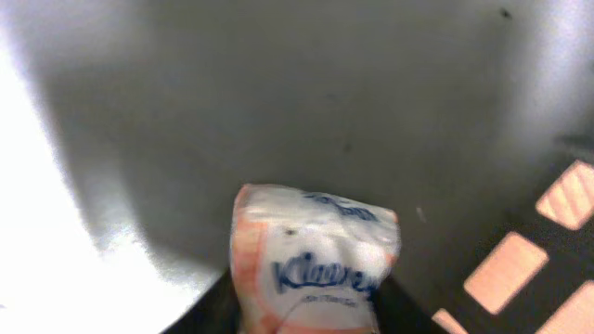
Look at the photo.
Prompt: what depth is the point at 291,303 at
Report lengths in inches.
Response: I'd say 2.6 in.

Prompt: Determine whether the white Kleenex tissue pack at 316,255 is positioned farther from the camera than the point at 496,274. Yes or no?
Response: No.

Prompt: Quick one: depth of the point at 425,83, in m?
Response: Approximately 0.089 m.

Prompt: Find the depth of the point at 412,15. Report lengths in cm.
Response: I'd estimate 8.0 cm.

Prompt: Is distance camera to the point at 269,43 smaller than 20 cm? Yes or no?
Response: Yes.

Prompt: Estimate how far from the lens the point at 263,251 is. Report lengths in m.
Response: About 0.070 m.

